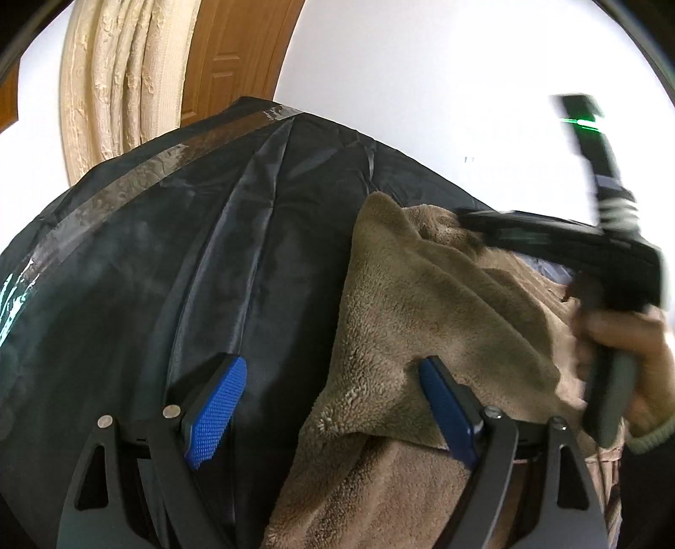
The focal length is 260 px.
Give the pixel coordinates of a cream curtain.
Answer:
(110, 85)

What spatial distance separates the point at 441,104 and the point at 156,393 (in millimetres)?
1534

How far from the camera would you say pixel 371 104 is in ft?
3.872

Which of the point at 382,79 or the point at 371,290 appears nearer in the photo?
the point at 371,290

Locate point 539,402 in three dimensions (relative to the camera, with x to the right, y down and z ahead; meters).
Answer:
(0.132, 0.073, 0.112)

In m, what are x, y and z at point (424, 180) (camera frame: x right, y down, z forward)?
(0.135, -0.155, 0.338)

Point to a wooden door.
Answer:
(228, 59)

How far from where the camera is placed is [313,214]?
0.209 meters

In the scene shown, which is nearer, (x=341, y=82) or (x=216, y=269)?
(x=216, y=269)

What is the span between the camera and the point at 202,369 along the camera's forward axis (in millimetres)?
110

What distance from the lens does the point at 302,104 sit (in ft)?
4.293

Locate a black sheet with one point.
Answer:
(190,254)

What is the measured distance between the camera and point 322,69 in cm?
110.4

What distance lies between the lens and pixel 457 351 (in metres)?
0.127

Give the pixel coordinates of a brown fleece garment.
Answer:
(421, 304)

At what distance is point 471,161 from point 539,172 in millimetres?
438

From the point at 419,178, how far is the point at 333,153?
131 millimetres

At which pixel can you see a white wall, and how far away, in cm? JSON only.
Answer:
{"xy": [421, 85], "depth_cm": 99.3}

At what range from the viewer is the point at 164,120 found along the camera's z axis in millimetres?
531

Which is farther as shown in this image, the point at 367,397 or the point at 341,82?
the point at 341,82

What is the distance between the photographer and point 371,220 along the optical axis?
0.175 m

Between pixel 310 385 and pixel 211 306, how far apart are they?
69mm
